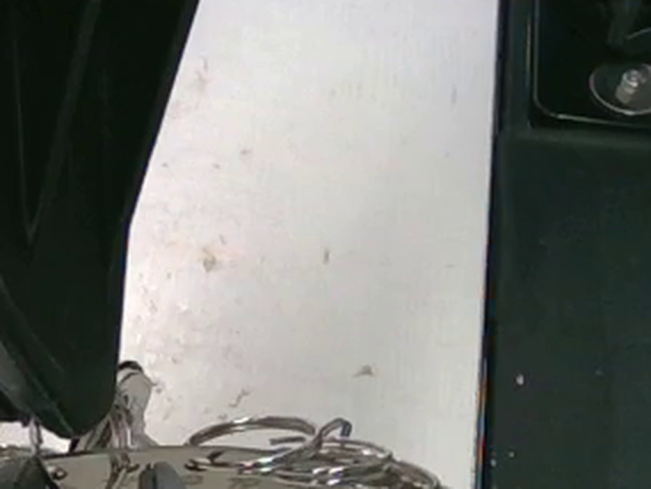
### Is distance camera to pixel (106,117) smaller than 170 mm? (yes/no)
Yes

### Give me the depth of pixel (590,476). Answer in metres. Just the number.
0.329

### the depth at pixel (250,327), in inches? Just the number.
13.8

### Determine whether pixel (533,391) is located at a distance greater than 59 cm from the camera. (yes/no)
No

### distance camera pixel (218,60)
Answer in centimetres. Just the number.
43.1

